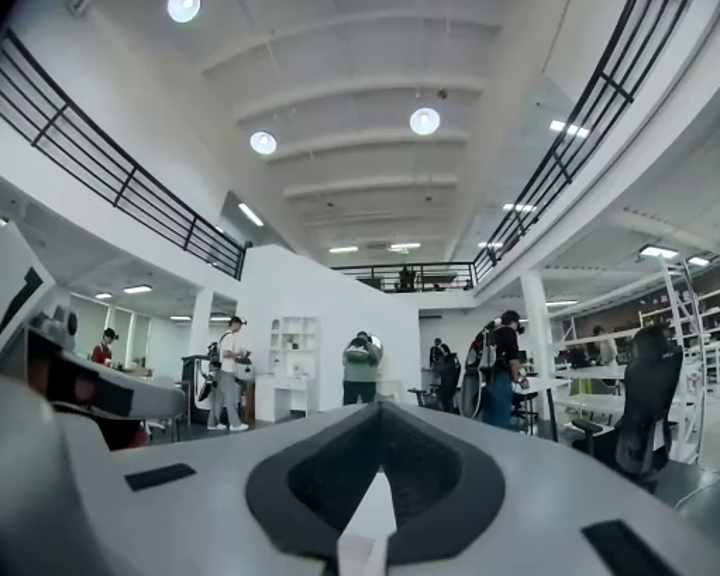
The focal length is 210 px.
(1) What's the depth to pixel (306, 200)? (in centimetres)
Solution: 588.0cm
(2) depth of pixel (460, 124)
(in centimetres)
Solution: 367.8cm
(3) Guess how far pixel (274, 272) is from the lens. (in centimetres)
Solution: 427.9cm
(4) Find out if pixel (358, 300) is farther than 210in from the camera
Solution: no
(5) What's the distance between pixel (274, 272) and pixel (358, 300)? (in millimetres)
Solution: 1862mm
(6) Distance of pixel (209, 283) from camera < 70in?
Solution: no
